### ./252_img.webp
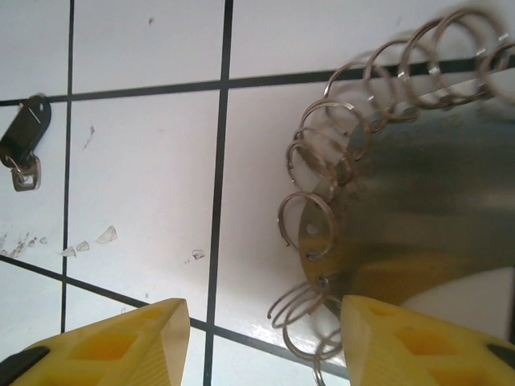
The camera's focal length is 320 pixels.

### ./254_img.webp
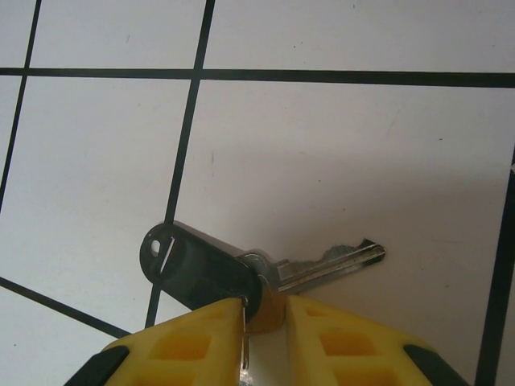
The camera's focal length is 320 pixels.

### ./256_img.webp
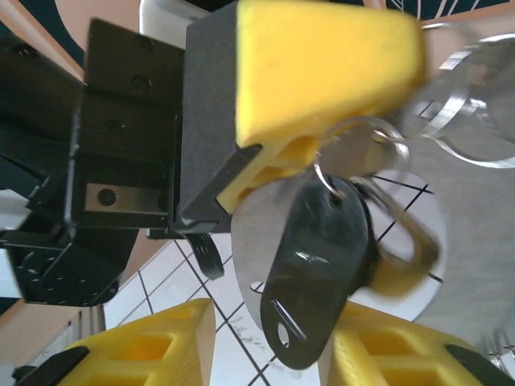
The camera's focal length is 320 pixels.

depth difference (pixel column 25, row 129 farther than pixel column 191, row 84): 7.1 centimeters.
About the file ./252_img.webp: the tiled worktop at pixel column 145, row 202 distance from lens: 14.7 centimeters.
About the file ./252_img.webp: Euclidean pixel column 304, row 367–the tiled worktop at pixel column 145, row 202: 9.6 centimeters.
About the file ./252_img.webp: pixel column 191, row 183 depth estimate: 13.5 centimeters.
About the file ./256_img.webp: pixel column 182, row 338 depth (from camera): 6.7 centimeters.
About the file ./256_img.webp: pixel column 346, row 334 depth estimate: 6.7 centimeters.
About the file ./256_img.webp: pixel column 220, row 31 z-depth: 7.7 centimeters.
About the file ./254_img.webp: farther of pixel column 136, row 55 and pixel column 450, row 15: Pixel column 136, row 55.
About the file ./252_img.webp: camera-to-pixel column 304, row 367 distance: 11.3 centimeters.
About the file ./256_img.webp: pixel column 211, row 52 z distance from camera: 8.0 centimeters.
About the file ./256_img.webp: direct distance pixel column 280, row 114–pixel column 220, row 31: 3.0 centimeters.
